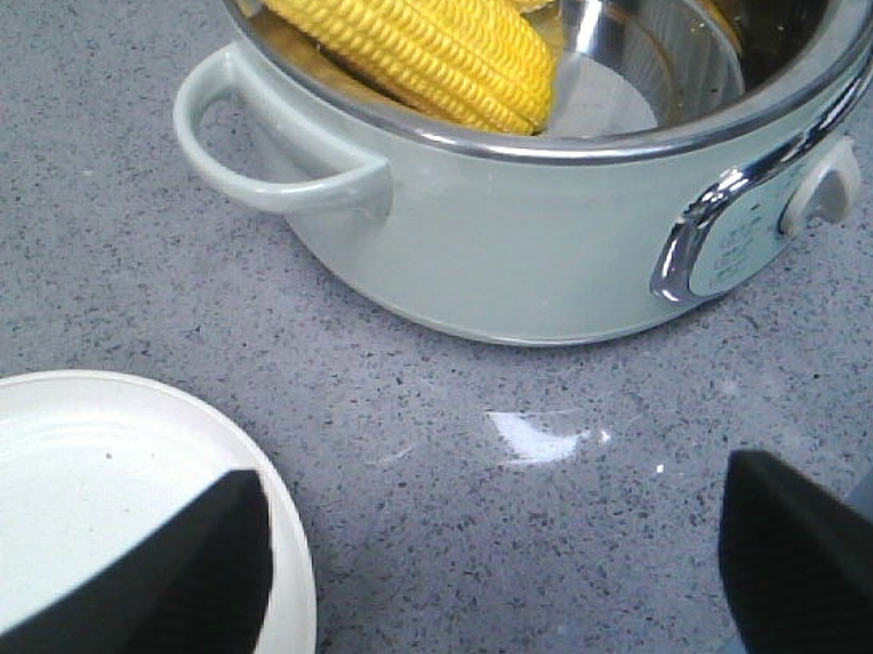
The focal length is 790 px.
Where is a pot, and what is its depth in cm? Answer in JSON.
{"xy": [694, 143], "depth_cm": 23.0}
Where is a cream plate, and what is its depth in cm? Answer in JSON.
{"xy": [104, 451], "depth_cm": 30.1}
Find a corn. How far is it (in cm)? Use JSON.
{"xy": [427, 31], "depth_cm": 25.8}
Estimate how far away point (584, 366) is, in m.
0.34
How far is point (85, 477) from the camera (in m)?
0.30
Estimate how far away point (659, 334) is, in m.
0.35
